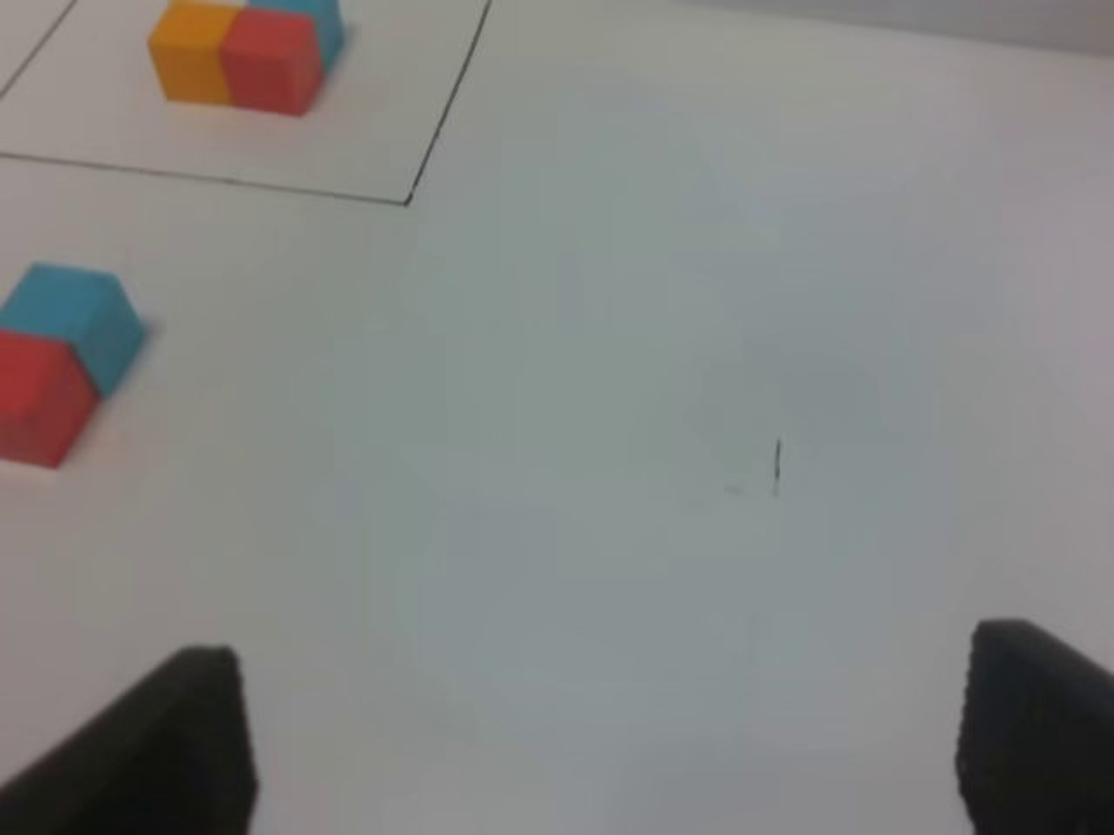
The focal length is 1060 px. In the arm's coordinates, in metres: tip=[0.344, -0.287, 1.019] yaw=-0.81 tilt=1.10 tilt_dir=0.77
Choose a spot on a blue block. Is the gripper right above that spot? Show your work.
Blue block: pixel (75, 305)
Going straight down, the gripper lands: below the picture
Error right in the picture ≈ -0.207 m
Error up in the picture ≈ 0.288 m
Picture right, in the arm's axes = (cos(yaw), sin(yaw)) = (cos(-0.81), sin(-0.81)) = (0.689, -0.724)
Picture up, in the arm's axes = (-sin(yaw), cos(yaw)) = (0.724, 0.689)
Move = error right × picture right + error up × picture up = -0.207 × (0.689, -0.724) + 0.288 × (0.724, 0.689) = (0.066, 0.348) m
New position = tip + move = (0.344, -0.287) + (0.066, 0.348) = (0.410, 0.061) m
Length of the move = √(0.066² + 0.348²) = 0.354 m
Lined up (within 0.02 m)? 0.354 ≥ 0.02, so no
